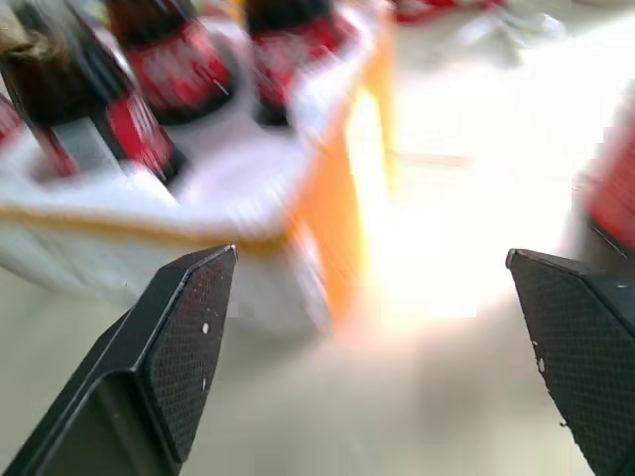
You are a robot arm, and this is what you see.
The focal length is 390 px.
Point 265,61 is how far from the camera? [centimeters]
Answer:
18.7 cm.
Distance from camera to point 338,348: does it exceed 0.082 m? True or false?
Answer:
true
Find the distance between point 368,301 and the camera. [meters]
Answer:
0.202 m from the camera.
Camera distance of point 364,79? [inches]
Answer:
Looks like 6.5 in.
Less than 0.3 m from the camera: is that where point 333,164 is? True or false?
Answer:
true
